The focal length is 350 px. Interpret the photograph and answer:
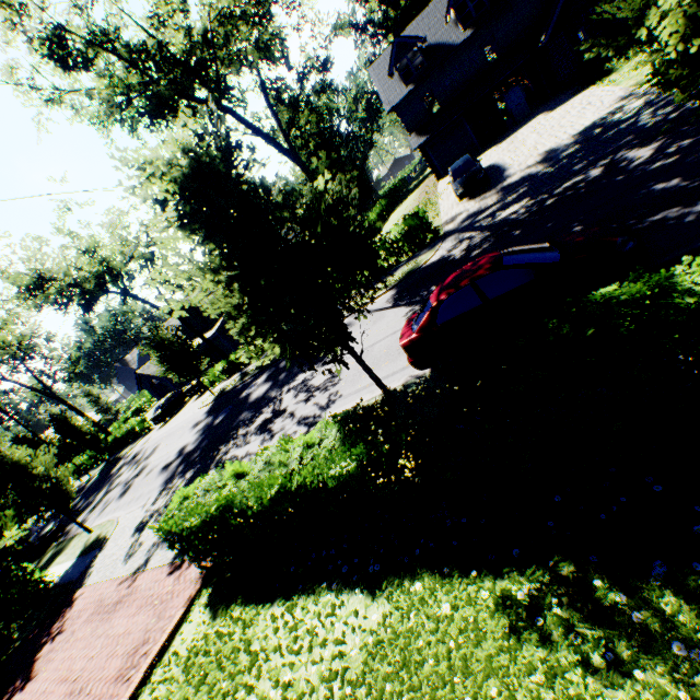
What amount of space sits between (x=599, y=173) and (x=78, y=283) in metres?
28.6

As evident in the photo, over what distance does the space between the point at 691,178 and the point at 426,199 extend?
2154 cm

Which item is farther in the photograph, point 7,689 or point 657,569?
point 7,689

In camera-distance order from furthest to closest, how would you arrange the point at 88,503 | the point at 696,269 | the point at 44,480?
the point at 88,503 > the point at 44,480 > the point at 696,269

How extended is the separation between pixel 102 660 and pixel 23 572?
1059 cm

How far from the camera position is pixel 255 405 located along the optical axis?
1689 cm

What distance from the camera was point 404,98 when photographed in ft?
91.2

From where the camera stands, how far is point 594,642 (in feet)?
9.73

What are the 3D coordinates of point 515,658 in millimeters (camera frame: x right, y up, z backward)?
(1514, -2823, -3197)

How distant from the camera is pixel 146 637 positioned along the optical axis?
7516mm

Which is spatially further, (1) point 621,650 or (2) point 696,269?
(2) point 696,269

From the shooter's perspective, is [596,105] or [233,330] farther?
[596,105]

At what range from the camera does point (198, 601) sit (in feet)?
24.6

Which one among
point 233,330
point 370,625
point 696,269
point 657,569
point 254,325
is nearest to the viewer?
point 657,569

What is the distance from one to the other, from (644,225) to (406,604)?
8.95 meters

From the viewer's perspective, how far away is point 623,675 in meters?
2.74

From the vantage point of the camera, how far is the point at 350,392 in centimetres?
1100

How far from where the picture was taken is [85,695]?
279 inches

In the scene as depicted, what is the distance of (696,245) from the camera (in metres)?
6.11

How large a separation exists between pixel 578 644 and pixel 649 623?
23.2 inches

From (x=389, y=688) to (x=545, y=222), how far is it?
12.4 meters

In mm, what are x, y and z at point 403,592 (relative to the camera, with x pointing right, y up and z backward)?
(680, -3107, -4488)

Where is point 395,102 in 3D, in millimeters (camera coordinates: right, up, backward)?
(3674, 20051, -28328)
